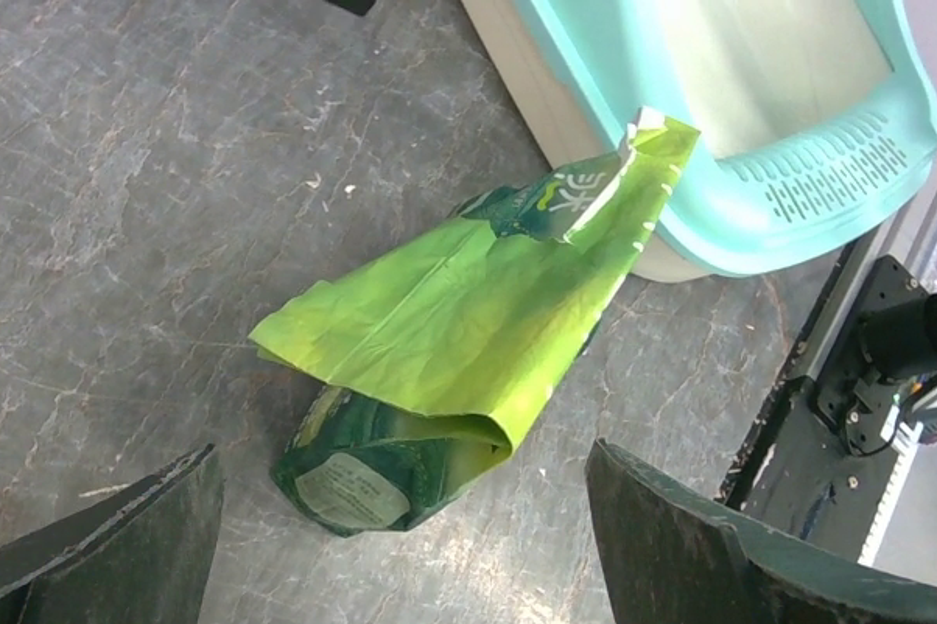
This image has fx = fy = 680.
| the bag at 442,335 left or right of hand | right |
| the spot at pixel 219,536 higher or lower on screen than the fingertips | lower |
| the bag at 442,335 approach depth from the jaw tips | 9.8 cm |
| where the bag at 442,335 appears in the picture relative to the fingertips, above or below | above |
